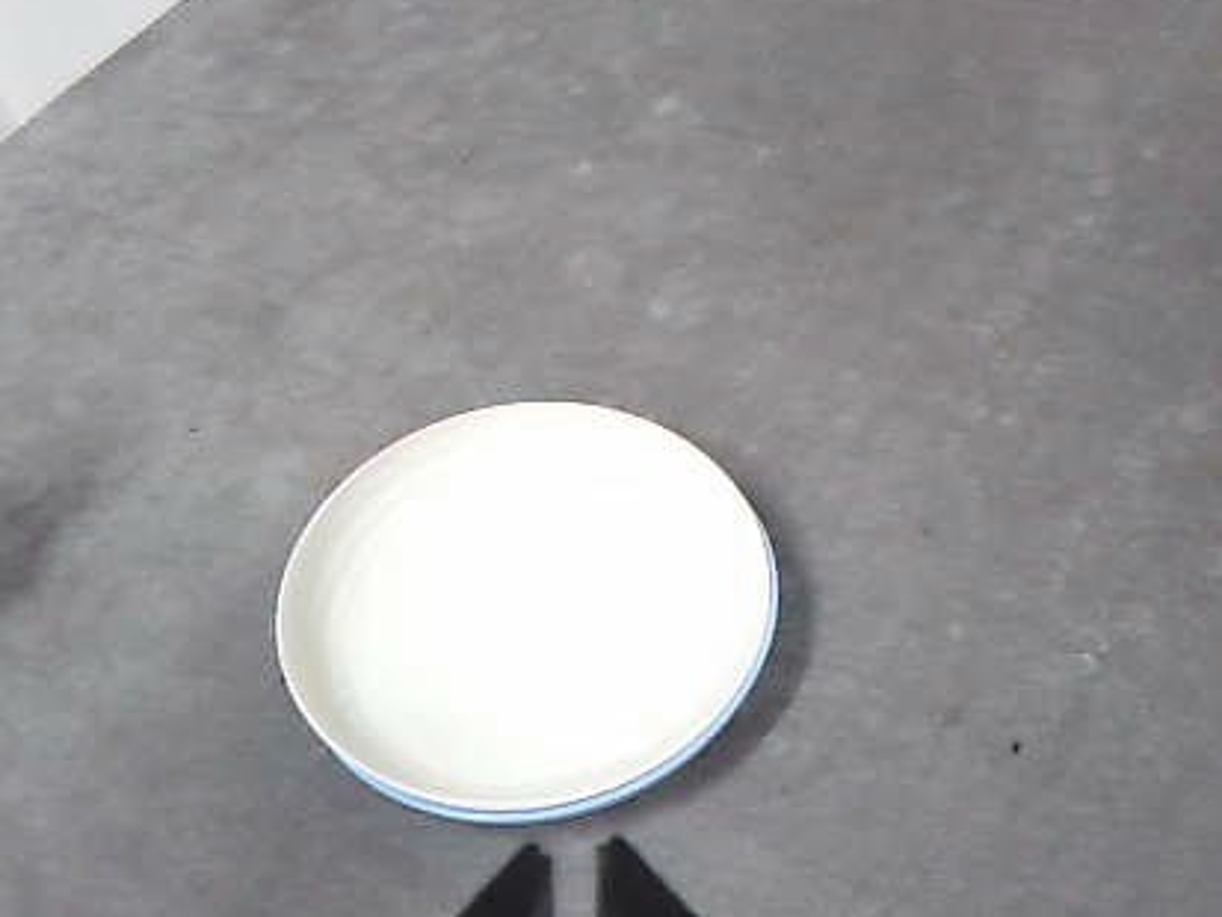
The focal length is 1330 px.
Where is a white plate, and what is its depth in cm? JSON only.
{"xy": [528, 601], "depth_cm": 56.6}
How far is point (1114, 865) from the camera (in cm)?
45.5
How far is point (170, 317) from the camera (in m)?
0.745
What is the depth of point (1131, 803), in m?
0.467
